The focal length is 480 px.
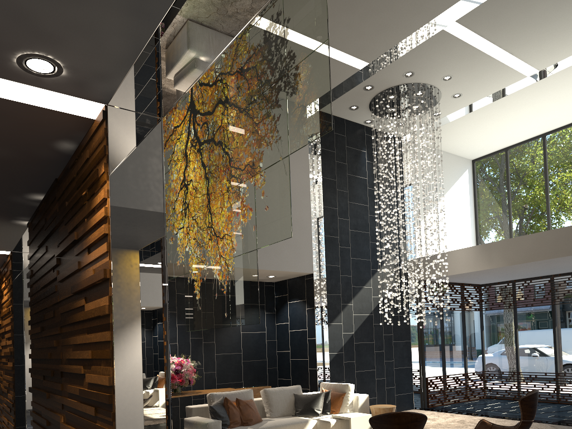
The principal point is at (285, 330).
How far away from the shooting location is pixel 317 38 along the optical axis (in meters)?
3.04

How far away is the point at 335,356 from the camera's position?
9.14m

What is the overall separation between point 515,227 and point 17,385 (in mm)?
10561

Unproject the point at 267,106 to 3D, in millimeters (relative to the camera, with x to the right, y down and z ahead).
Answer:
(-132, -1626, 3508)

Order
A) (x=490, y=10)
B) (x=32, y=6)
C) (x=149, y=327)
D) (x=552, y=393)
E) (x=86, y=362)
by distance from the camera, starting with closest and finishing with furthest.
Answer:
(x=32, y=6)
(x=149, y=327)
(x=86, y=362)
(x=490, y=10)
(x=552, y=393)

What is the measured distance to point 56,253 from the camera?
138 inches

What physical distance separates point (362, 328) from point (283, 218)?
254 inches

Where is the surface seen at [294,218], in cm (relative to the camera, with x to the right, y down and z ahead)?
(16, -203, 872)

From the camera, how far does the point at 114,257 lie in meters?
2.54

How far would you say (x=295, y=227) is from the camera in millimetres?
8725

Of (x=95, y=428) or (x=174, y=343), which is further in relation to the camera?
(x=174, y=343)

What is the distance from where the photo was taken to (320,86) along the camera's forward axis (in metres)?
3.02

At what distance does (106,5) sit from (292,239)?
691 cm

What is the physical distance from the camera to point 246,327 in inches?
375

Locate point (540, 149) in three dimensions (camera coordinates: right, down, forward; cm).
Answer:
(566, -401, 1069)

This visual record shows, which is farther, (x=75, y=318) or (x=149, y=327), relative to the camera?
(x=75, y=318)

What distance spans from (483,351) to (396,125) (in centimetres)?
609

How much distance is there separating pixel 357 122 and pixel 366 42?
8.59ft

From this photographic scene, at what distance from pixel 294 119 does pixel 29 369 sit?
3.46m

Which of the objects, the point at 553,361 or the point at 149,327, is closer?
the point at 149,327

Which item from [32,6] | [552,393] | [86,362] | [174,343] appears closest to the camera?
[32,6]

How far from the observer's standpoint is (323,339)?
8987mm

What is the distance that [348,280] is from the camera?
9.42 m
